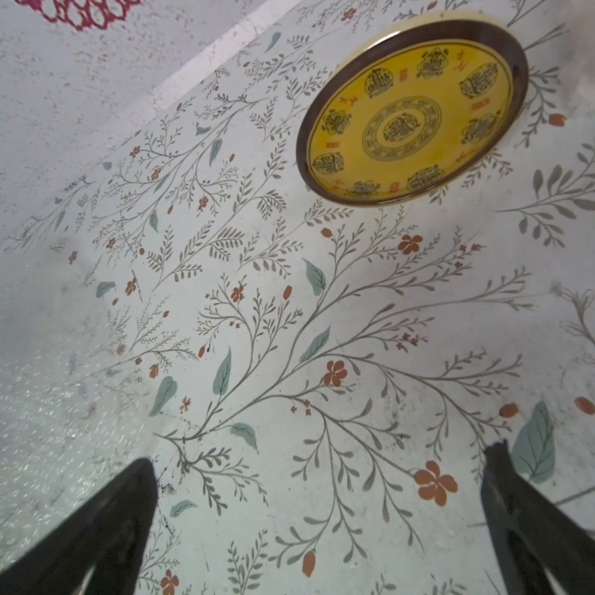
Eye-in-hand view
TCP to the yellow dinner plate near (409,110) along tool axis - 7.0 inches
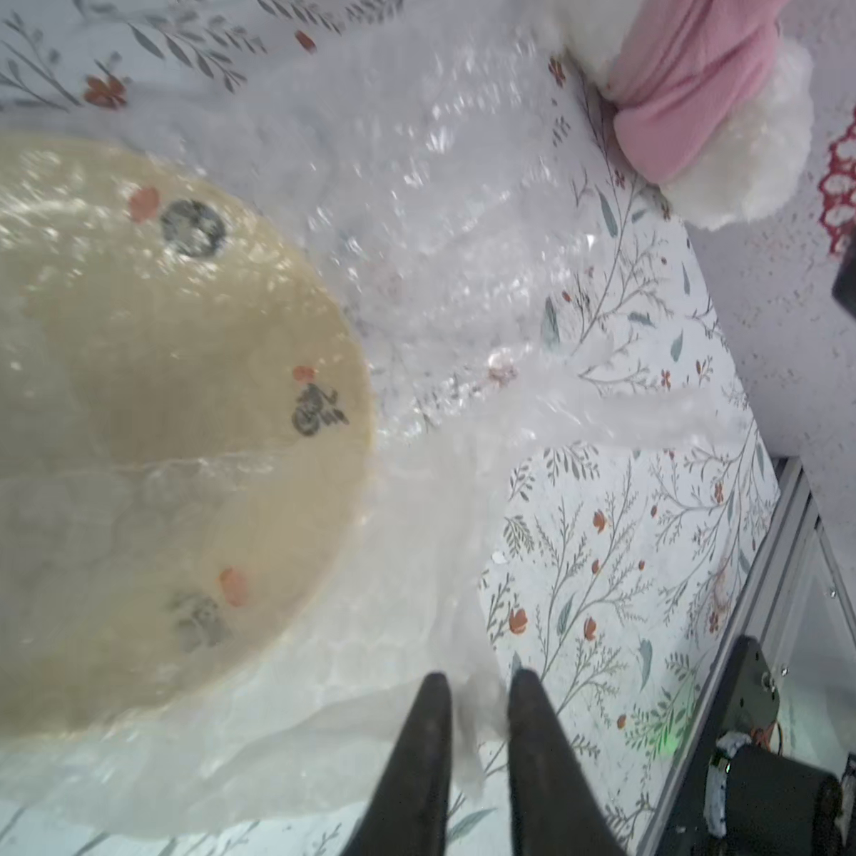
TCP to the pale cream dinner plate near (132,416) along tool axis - 2.6 inches
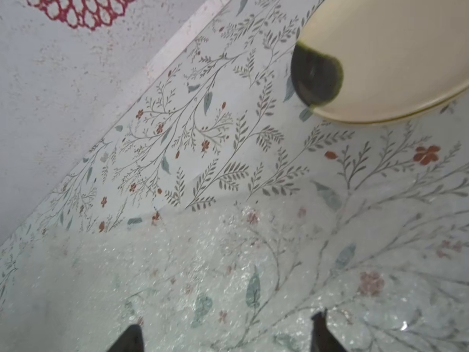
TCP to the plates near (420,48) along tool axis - 6.4 inches
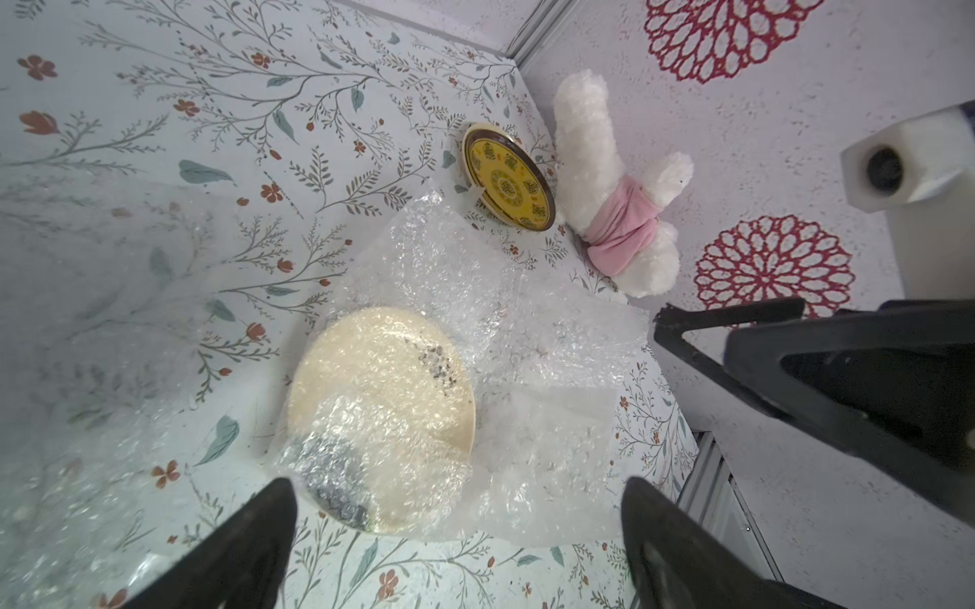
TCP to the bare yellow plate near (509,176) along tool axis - 16.7 inches
